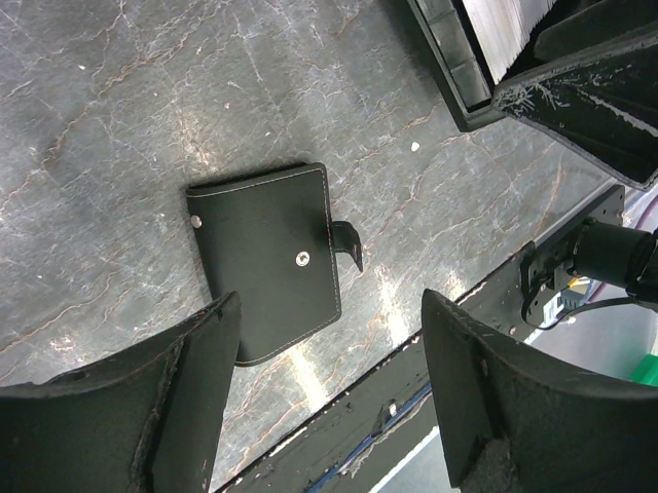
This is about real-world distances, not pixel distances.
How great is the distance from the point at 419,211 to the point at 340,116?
100 mm

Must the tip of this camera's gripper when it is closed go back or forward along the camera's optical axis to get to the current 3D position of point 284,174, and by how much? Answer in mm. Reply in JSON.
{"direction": "forward", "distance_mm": 69}

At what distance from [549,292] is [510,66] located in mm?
283

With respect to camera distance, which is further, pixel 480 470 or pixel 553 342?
pixel 553 342

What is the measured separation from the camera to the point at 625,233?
40.7 centimetres

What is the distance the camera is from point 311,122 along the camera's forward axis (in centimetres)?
23.2

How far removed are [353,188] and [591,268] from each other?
309 mm

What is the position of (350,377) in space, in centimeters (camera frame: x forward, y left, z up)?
(30.9, -1.1, -10.0)

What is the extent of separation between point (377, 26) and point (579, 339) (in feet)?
1.64

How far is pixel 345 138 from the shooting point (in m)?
0.25

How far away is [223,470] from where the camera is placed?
26.4cm

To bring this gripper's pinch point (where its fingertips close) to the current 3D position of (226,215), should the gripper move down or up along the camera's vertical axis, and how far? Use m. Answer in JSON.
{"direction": "up", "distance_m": 0.036}

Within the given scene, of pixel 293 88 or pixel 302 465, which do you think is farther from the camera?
pixel 302 465

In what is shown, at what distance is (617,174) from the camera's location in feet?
0.57

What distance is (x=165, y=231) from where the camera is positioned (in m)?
0.20

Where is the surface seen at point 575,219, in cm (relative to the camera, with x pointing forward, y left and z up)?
(44.2, -26.5, 3.1)

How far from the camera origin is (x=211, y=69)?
0.19 metres

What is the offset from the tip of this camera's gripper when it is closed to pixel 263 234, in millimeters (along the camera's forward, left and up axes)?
(69, 37, 27)

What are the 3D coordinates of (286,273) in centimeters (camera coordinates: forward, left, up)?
(23.2, 2.8, -1.5)

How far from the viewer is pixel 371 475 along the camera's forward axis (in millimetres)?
351

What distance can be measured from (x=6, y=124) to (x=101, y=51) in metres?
0.05

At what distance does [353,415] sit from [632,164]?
9.97 inches

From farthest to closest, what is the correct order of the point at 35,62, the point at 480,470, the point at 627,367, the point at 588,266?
the point at 627,367 > the point at 588,266 > the point at 35,62 > the point at 480,470

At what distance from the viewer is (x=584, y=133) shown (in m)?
0.18

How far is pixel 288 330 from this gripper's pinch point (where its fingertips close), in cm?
10.2

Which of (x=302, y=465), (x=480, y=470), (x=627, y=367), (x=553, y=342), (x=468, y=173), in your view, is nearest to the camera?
(x=480, y=470)

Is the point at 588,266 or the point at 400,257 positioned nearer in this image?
the point at 400,257
